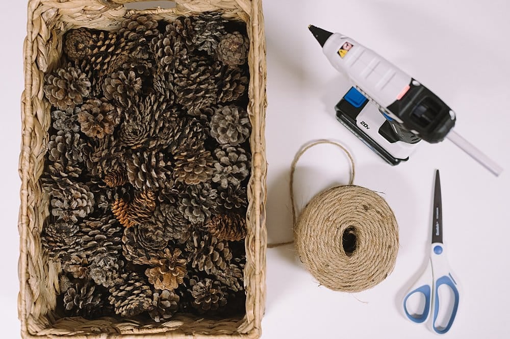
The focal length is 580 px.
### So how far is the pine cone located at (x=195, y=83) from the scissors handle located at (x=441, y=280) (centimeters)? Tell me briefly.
It's about 41.0 cm.

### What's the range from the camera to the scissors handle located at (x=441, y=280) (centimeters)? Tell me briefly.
Roughly 76.1 cm.

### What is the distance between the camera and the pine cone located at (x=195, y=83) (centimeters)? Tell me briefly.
Its depth is about 67.9 cm.

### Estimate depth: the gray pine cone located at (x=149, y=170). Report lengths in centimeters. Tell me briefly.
Its depth is about 67.9 cm.

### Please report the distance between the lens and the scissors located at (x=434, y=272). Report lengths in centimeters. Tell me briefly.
75.9 cm or so.

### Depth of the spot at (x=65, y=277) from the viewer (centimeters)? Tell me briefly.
The spot at (x=65, y=277) sits about 70.4 cm away.

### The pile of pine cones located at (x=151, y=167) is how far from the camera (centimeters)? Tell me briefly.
Looks like 67.9 cm.

